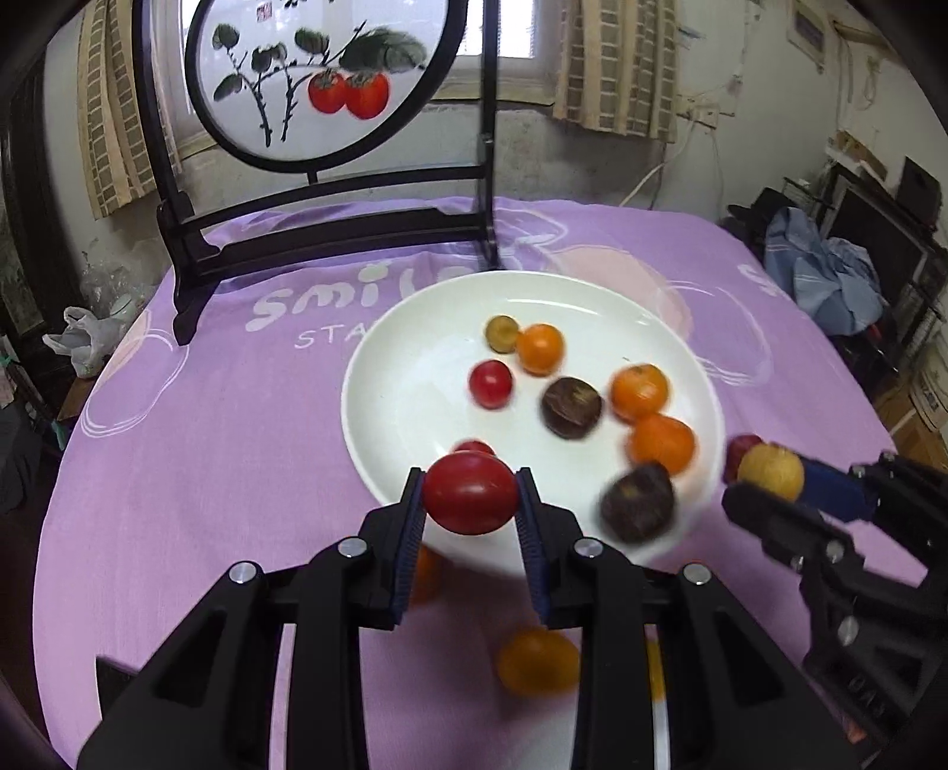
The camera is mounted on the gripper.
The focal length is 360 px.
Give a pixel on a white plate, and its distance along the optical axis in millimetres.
(x=415, y=414), 241 mm

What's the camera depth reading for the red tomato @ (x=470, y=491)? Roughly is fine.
~103 mm

